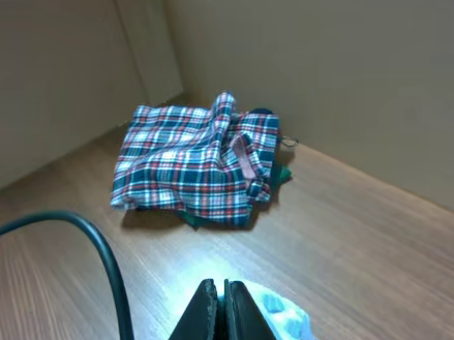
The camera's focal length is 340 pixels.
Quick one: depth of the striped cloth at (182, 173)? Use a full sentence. In camera coordinates, the striped cloth at (182, 173) has a depth of 51.8 centimetres.
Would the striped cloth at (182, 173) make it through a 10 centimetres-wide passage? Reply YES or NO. NO
